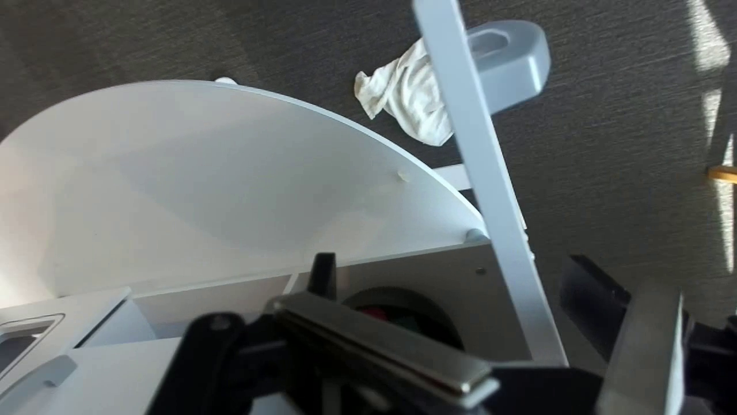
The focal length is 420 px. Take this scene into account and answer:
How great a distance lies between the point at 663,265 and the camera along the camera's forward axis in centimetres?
135.2

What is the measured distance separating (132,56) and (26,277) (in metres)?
0.85

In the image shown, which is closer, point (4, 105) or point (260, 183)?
point (260, 183)

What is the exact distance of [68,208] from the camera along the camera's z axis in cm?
60.9

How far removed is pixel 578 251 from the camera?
1.38 meters

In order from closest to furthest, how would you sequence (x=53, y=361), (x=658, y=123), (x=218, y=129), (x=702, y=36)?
(x=53, y=361) < (x=218, y=129) < (x=702, y=36) < (x=658, y=123)

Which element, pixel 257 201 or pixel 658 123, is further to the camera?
pixel 658 123

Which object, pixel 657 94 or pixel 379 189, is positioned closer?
pixel 379 189

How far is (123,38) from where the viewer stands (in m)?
1.27

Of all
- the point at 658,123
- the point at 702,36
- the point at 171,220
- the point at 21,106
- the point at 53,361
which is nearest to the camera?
the point at 53,361

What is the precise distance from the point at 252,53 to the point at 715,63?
4.066 ft

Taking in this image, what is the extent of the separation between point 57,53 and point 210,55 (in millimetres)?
518

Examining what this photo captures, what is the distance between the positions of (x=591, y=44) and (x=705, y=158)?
473 millimetres

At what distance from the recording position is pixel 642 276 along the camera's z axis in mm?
1380

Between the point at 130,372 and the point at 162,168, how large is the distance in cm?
25.9

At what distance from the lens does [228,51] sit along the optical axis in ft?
4.07

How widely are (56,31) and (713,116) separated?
1921 millimetres

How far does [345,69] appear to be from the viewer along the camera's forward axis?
3.984 feet

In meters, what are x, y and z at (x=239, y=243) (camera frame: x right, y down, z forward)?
(-0.184, 0.047, 0.589)

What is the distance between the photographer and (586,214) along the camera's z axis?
4.327 feet

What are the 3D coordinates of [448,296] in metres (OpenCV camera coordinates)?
(0.091, 0.101, 0.491)

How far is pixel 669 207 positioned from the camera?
1.27 metres

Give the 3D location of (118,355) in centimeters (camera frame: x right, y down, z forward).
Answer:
(-26.2, 15.1, 43.7)
